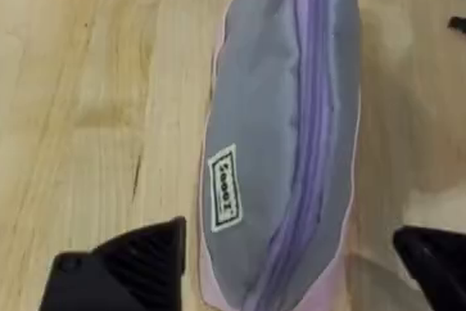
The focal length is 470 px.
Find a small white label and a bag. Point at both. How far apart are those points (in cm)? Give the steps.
Small white label: at (225, 195), depth ~ 22.5 cm
Bag: at (283, 125), depth ~ 19.8 cm
Offset in the image plane ~ 3.7 cm
Depth offset = 22.5 - 19.8 = 2.7 cm
Straight-line distance = sqrt(offset in the image plane**2 + depth offset**2) = sqrt(3.7**2 + 2.7**2) = 4.6 cm
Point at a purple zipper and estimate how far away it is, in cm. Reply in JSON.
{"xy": [294, 234], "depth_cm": 18.8}
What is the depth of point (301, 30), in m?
0.209
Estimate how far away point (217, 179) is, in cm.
23.3
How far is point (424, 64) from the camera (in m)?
0.318
